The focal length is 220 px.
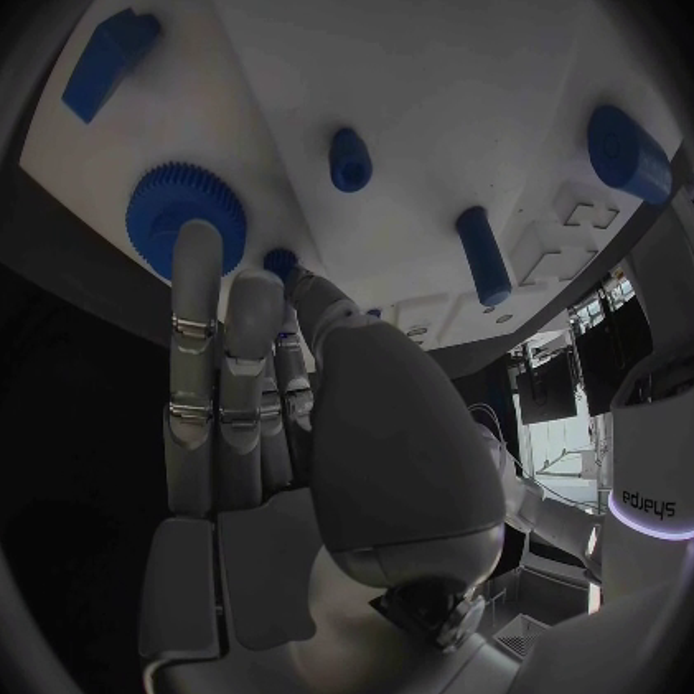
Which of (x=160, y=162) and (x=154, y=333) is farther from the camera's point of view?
(x=154, y=333)

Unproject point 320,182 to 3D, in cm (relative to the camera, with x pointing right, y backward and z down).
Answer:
(-0.9, -7.6, -5.1)

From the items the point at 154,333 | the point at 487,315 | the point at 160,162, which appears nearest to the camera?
the point at 160,162

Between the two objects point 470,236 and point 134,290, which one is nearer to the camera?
point 470,236

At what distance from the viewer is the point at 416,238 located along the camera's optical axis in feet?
0.362

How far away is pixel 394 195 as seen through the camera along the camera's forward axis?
8.6cm

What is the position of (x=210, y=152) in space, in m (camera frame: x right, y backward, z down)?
(-0.054, -0.066, -0.064)

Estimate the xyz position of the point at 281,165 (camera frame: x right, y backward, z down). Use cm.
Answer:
(-2.7, -8.0, -6.2)

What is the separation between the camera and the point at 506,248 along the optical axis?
5.47 inches

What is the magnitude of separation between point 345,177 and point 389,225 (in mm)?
45

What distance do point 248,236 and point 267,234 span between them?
1.1 centimetres

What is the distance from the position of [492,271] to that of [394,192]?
0.051 metres

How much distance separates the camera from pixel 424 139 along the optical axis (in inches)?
2.55

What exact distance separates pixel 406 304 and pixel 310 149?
0.152m

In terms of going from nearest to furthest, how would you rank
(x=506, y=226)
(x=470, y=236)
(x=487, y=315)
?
(x=470, y=236) < (x=506, y=226) < (x=487, y=315)

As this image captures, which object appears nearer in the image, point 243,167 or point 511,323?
point 243,167

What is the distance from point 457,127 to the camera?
6.0 cm

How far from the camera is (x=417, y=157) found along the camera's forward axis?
71 millimetres

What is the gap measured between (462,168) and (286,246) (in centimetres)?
9.7

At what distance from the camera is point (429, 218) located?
0.323ft

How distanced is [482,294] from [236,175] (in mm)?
117

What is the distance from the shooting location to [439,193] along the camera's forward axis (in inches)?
3.38

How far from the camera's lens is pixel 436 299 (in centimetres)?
19.6
